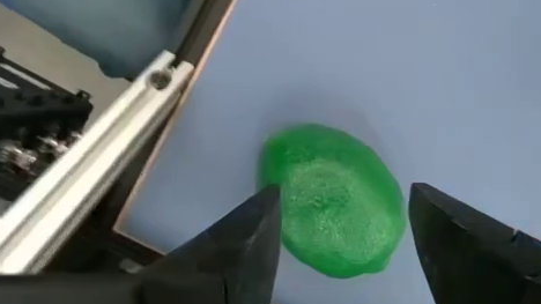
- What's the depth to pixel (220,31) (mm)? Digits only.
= 208
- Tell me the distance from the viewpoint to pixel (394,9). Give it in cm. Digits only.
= 20.1
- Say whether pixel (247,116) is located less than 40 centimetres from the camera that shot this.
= Yes
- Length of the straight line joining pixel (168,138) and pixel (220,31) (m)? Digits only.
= 0.066
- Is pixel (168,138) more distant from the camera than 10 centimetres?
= Yes
